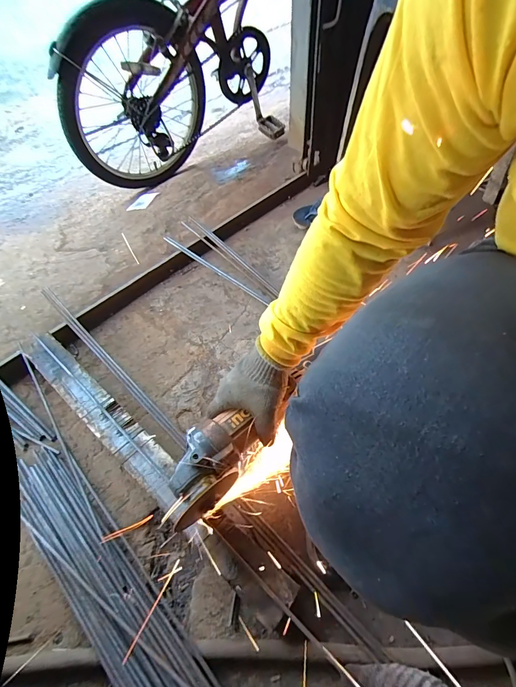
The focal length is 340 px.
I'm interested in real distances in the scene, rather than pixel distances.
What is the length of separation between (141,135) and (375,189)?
995mm

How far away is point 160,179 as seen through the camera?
3.881ft

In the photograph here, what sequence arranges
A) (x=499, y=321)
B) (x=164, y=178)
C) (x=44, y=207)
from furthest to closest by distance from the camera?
(x=44, y=207)
(x=164, y=178)
(x=499, y=321)

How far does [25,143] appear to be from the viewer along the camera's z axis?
178.6 centimetres

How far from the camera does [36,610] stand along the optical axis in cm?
44.6

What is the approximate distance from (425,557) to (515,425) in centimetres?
5.2

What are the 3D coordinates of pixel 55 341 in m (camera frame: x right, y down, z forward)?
(-0.392, -0.005, 0.650)

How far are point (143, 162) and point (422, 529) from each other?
1699 mm

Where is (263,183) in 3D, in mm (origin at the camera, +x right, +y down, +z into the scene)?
(16, -492, 1033)

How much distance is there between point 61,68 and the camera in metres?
0.799

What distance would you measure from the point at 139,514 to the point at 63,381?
10.42 inches

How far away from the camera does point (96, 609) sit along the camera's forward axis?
423 millimetres

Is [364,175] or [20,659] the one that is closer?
[364,175]

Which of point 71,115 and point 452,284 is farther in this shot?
point 71,115

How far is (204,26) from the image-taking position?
35.55 inches

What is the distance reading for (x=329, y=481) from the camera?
0.458 feet

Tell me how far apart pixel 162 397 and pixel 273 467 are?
0.250 m

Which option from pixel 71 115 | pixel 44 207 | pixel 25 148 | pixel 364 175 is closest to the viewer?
pixel 364 175

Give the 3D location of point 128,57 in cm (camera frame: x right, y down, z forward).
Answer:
(-34.6, -76.6, 89.8)

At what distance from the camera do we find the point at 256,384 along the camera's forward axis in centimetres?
44.4

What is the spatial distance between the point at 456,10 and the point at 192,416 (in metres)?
0.565

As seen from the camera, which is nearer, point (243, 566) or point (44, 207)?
point (243, 566)

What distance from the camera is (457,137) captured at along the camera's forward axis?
19.5cm
